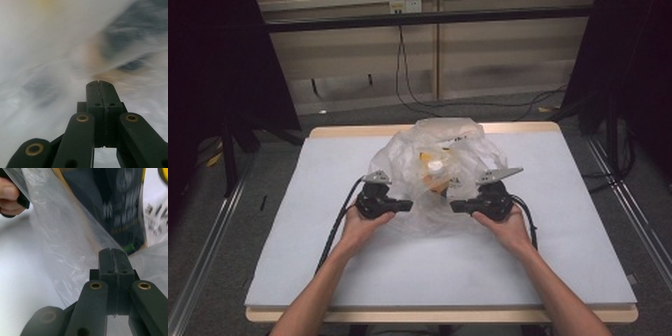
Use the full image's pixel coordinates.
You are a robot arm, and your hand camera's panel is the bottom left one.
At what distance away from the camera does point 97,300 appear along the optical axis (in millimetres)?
61

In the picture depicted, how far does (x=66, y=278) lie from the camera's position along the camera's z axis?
0.170 metres

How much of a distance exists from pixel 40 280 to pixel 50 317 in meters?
0.127

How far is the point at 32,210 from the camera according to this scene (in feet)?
0.962

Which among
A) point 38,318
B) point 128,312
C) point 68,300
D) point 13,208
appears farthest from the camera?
point 13,208

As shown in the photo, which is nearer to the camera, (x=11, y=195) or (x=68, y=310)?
(x=68, y=310)

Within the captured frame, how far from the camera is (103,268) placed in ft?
0.272

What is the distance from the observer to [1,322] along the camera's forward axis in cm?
15.9

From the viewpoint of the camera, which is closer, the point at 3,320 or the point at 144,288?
the point at 144,288

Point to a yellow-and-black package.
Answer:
(113, 206)

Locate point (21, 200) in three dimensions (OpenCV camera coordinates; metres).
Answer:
(-0.082, -0.068, 0.207)

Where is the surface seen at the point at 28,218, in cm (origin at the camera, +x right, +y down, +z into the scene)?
(-9.6, -5.9, 27.7)

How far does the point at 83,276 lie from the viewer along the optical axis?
16.6 centimetres

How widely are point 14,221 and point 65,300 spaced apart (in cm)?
20.2

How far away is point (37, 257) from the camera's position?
205 millimetres

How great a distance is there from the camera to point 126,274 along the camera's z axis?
7.5 cm

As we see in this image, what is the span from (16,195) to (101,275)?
16.3cm

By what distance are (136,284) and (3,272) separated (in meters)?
0.188
